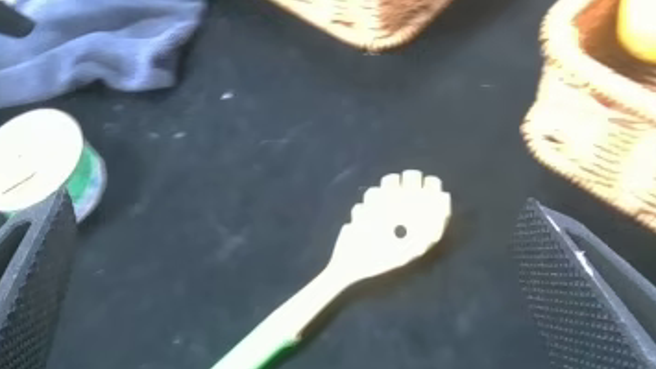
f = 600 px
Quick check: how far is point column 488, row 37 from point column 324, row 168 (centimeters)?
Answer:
approximately 11.8cm
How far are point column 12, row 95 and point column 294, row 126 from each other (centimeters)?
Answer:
approximately 19.6cm
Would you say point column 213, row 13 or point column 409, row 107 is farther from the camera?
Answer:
point column 213, row 13
